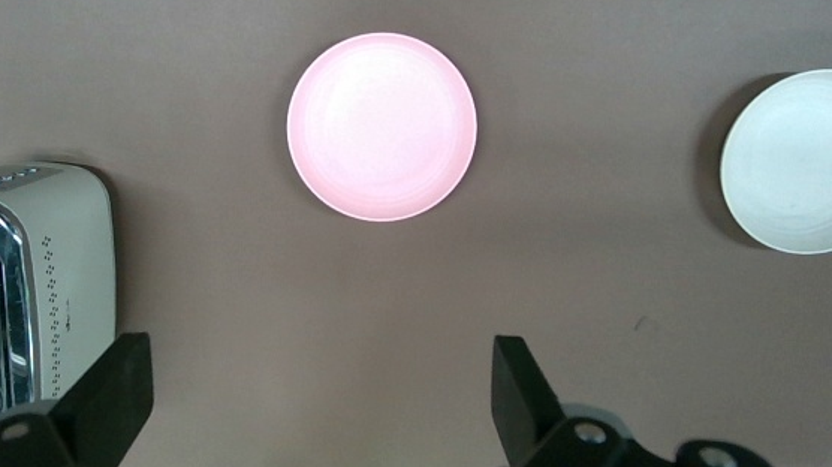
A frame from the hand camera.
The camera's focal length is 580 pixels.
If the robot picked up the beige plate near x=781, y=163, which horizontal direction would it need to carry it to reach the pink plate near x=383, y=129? left
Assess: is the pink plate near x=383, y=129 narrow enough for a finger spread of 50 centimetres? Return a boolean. true
